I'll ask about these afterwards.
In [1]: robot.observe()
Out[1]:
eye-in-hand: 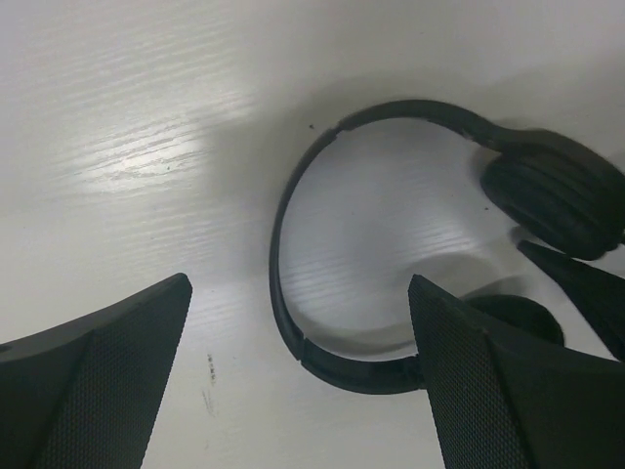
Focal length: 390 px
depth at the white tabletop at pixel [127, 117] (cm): 19.0
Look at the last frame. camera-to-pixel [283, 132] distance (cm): 20.0
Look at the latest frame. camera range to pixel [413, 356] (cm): 25.7
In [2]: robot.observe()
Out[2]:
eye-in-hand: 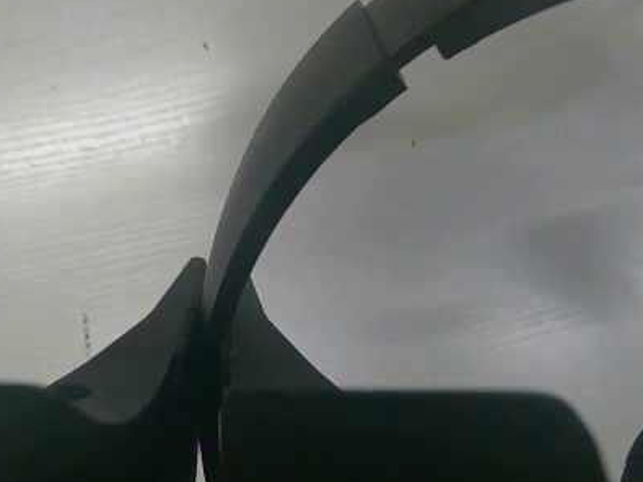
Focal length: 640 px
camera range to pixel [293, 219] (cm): 32.6
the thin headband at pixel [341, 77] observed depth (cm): 8.3
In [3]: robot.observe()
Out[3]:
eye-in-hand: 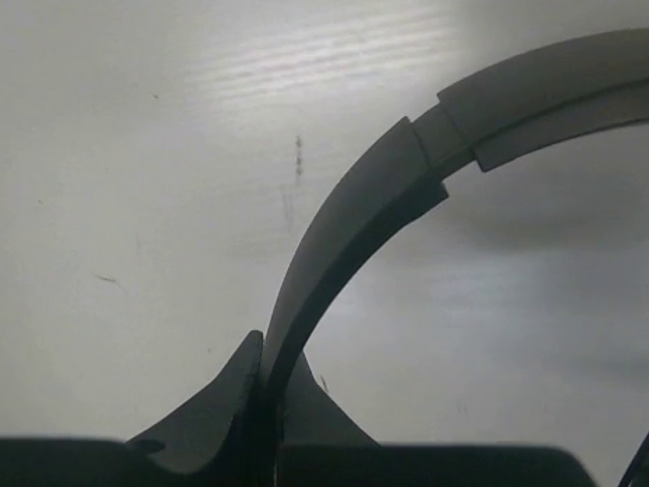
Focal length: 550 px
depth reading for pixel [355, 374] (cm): 30.5
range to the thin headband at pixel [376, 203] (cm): 7.8
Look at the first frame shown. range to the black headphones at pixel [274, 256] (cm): 22.2
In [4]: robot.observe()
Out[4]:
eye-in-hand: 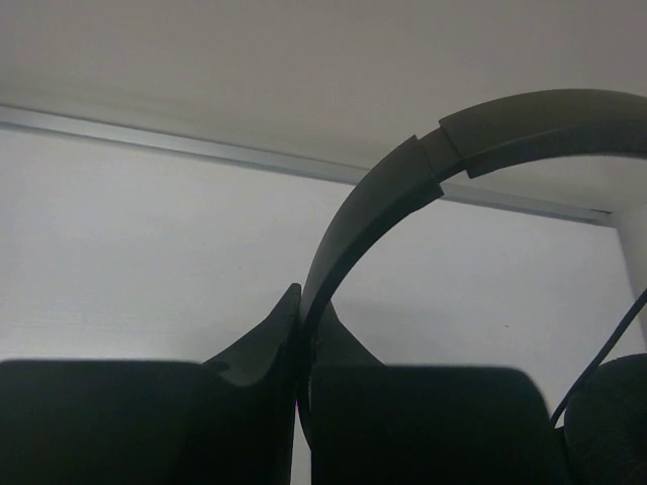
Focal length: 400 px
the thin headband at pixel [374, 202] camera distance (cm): 8.5
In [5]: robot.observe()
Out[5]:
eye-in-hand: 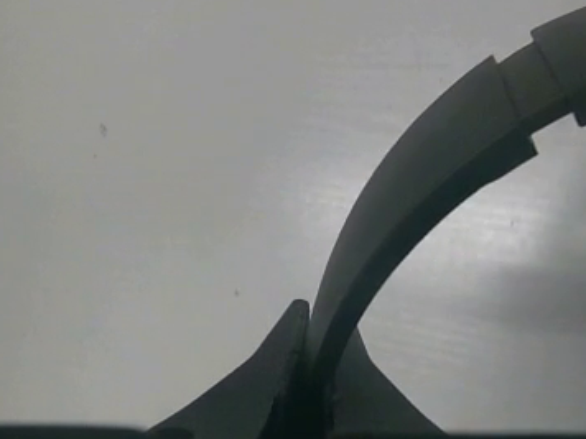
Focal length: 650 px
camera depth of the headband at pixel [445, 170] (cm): 7.6
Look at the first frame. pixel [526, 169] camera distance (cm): 17.5
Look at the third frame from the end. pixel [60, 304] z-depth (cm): 34.5
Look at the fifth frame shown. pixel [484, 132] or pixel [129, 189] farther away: pixel [129, 189]
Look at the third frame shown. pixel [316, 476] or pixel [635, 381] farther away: pixel [635, 381]
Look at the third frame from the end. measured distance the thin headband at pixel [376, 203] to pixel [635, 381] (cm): 24.6
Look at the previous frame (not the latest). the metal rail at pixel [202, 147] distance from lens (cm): 53.0
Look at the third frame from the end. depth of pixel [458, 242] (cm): 26.5
